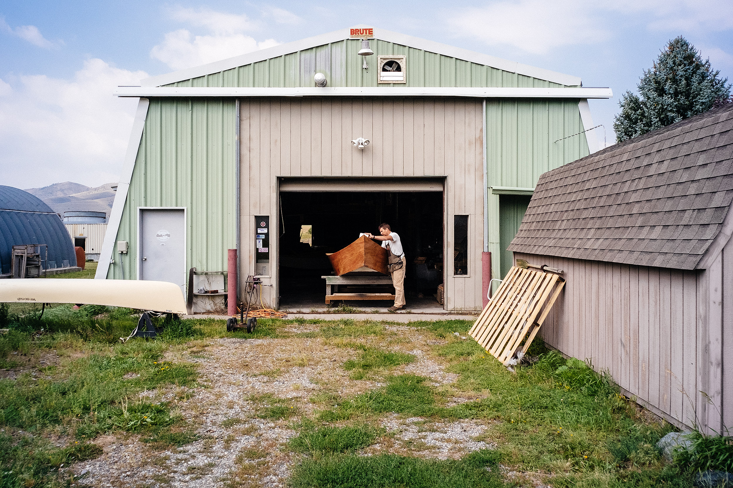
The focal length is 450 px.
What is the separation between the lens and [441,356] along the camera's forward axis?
6.84 metres

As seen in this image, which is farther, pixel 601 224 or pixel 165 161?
pixel 165 161

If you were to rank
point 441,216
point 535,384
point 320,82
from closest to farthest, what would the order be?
point 535,384
point 320,82
point 441,216

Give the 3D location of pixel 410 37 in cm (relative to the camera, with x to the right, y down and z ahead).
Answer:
(100, -465, 1009)

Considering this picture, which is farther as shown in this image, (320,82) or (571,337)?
(320,82)

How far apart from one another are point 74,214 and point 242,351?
3320 cm

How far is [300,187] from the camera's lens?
418 inches

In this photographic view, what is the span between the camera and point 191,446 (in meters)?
3.91

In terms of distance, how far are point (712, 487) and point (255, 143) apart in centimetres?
962

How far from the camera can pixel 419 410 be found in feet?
15.3

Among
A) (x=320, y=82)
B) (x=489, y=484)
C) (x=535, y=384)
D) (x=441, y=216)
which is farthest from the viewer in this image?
(x=441, y=216)

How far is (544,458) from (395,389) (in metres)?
2.04

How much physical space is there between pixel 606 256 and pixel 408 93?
6.47m

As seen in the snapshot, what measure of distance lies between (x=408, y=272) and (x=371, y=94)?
6.83 metres

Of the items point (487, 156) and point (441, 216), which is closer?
point (487, 156)

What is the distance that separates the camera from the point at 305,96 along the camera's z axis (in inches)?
397

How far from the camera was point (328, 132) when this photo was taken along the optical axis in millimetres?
10312

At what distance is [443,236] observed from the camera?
11.0m

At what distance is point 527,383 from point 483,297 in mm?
4570

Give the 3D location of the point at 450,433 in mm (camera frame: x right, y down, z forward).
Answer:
(778, 1762, 4160)

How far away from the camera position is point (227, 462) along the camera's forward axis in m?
3.63

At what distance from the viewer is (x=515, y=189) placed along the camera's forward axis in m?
10.2

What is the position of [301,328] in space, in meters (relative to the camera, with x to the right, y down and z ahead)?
(-1.26, 1.64, 8.77)
